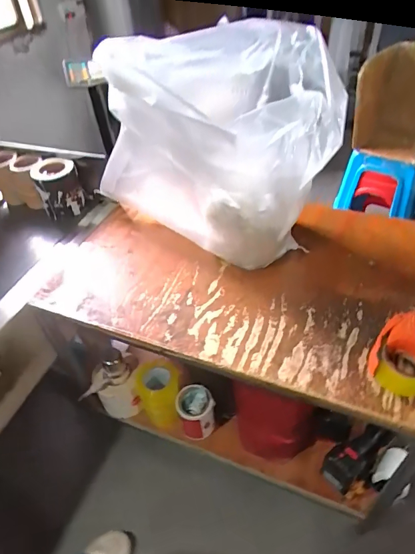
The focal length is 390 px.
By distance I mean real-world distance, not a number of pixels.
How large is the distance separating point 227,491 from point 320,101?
1.037 meters

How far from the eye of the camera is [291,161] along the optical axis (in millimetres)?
783

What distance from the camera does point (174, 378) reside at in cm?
117.4

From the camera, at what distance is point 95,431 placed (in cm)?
128.8

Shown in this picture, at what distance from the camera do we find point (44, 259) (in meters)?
1.230

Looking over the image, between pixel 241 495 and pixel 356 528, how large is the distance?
32.7cm

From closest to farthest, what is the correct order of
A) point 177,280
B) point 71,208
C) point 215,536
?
point 177,280
point 215,536
point 71,208

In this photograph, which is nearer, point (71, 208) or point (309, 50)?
point (309, 50)

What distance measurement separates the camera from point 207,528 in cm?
109.2

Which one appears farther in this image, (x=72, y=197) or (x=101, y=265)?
(x=72, y=197)

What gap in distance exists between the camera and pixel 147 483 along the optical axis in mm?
1203

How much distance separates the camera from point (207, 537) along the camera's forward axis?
107.4cm

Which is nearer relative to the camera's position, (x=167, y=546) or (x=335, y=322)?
(x=335, y=322)

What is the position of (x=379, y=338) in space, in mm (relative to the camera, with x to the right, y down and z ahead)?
(329, 118, 754)

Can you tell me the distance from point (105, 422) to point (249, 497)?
509mm

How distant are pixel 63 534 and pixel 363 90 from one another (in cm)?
180.3

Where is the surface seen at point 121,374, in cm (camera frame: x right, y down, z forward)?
(-25.8, 29.2, 117.8)

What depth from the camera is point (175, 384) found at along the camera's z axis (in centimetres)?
118.2

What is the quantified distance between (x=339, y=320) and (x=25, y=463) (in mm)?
1074

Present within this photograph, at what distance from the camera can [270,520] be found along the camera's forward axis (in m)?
1.045

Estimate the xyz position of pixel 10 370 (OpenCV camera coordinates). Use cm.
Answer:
(-48.4, 23.0, 96.8)

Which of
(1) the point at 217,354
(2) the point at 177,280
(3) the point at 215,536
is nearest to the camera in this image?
(1) the point at 217,354

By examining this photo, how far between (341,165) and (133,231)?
1106 mm
